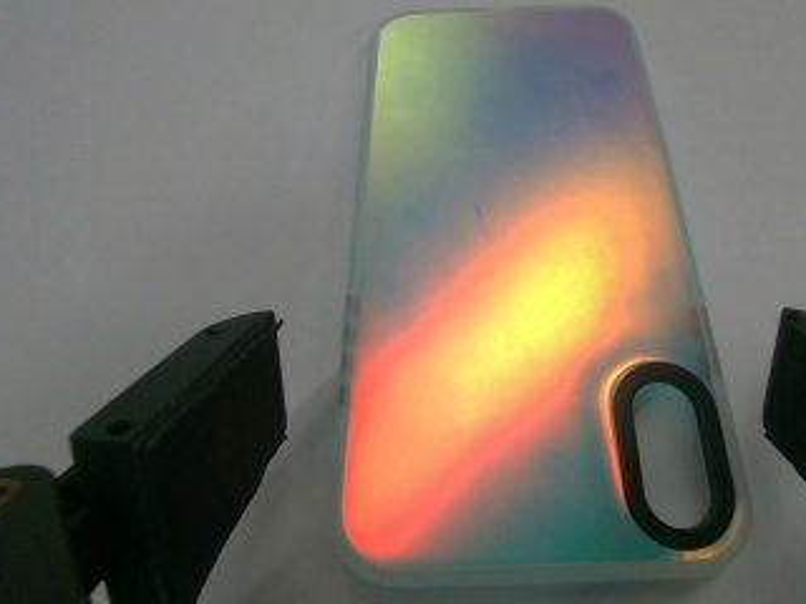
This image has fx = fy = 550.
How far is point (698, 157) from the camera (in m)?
0.147
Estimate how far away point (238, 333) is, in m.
0.078
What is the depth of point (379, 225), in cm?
13.5
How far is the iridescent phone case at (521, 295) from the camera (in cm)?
12.6
